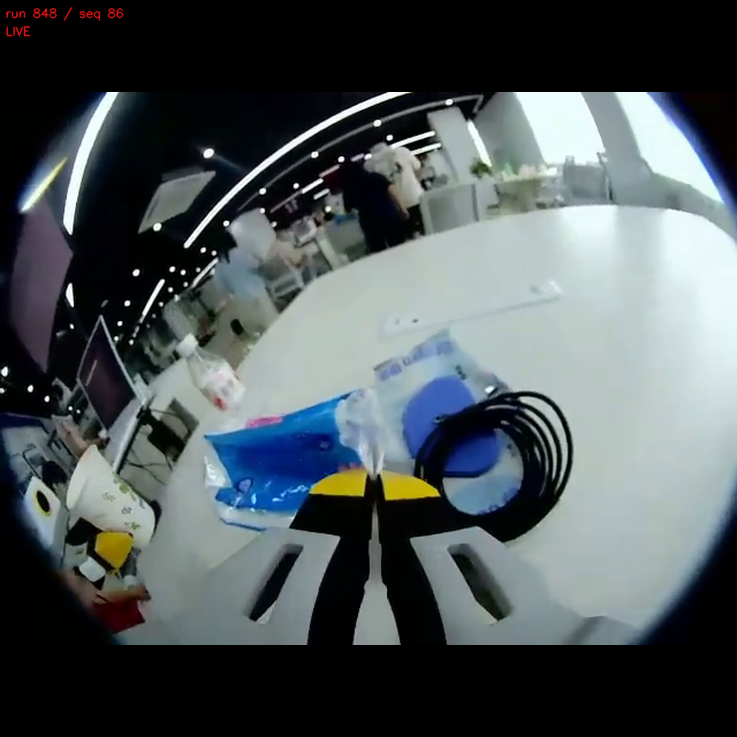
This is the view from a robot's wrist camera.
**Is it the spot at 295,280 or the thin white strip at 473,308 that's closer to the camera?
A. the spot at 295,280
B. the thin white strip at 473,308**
B.

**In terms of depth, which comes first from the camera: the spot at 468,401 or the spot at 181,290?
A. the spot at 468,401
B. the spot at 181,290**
A.

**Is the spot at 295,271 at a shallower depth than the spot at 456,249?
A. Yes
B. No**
B.

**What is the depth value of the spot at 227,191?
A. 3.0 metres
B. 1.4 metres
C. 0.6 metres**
A.

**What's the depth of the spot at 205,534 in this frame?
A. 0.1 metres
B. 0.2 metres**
B.

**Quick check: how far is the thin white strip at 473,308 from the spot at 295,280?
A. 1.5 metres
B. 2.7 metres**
B.

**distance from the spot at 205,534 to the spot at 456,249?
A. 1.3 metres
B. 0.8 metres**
B.

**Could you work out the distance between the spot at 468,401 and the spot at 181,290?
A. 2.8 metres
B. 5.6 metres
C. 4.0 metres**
B.

